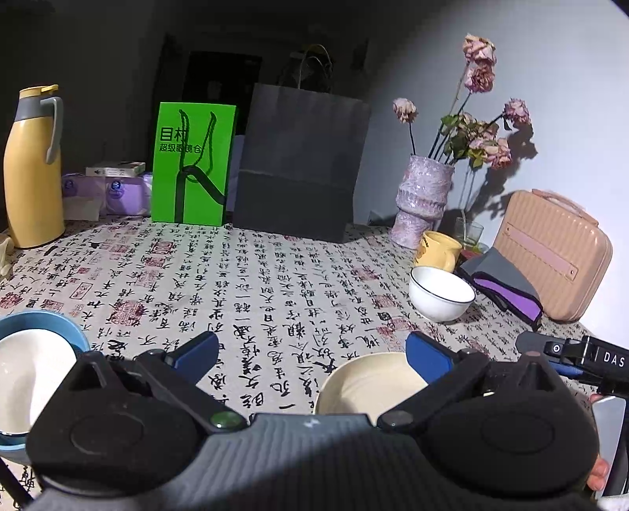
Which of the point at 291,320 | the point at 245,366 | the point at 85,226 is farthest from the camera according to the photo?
the point at 85,226

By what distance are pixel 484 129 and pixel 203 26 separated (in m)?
4.429

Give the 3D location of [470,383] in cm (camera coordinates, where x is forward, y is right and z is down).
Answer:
(7.8, 5.0, 3.9)

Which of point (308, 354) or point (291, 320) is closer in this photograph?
point (308, 354)

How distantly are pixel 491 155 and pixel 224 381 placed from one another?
71.2 centimetres

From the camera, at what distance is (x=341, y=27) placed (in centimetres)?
262.6

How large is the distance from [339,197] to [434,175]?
26.7cm

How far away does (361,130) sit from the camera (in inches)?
23.71

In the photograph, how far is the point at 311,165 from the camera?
63.4 cm

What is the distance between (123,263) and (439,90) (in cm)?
149.4

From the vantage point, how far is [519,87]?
2.331ft

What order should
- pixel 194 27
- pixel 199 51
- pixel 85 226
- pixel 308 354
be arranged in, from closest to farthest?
pixel 308 354 < pixel 85 226 < pixel 194 27 < pixel 199 51

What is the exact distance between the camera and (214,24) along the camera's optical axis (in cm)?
301.9

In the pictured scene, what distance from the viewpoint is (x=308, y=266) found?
571 millimetres

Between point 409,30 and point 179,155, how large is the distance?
1.743m

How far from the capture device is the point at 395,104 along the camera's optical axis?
68.6cm

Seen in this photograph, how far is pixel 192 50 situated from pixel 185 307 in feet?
15.399

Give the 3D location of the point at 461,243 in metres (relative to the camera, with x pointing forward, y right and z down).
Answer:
(0.785, 0.436, -0.055)

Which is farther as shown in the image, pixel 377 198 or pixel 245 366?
pixel 377 198

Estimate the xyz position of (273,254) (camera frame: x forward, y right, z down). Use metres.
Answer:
(0.588, -0.080, -0.014)

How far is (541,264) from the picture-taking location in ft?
1.834

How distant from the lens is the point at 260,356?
32.8 centimetres

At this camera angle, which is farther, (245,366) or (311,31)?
(311,31)
